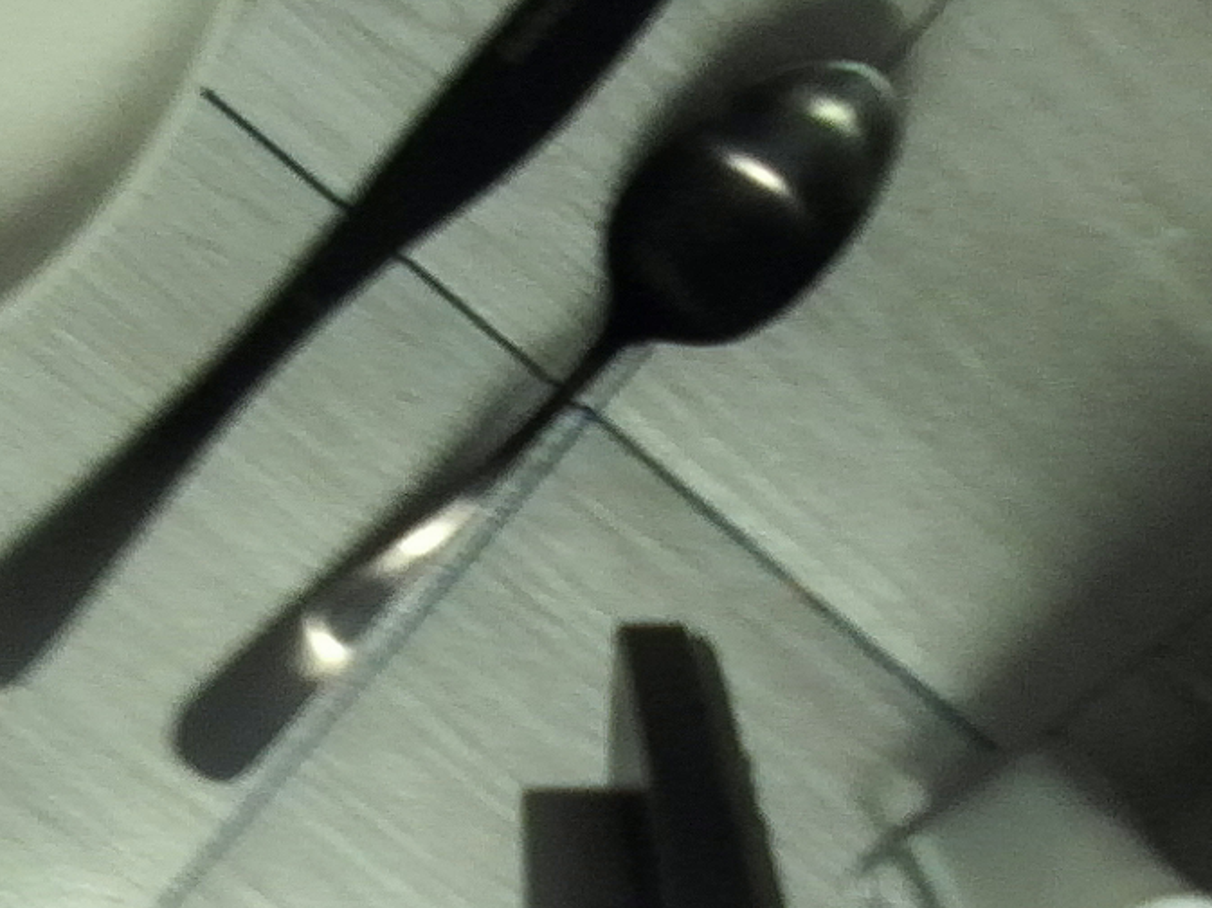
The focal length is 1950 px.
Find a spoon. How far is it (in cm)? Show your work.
Location: (746, 197)
Edge pixels: (188, 762), (878, 71)
Size in pixels = √((878 - 188)² + (762 - 71)²) = 977 px
Actual size ≈ 19.5 cm
Distance = focal length · actual size / size in pixels = 1950 · 19.5 / 977 = 38.9 cm
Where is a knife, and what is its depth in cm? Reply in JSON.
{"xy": [578, 15], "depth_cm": 36.8}
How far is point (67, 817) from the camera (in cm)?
42.0
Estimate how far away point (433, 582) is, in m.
0.40
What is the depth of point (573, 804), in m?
0.14
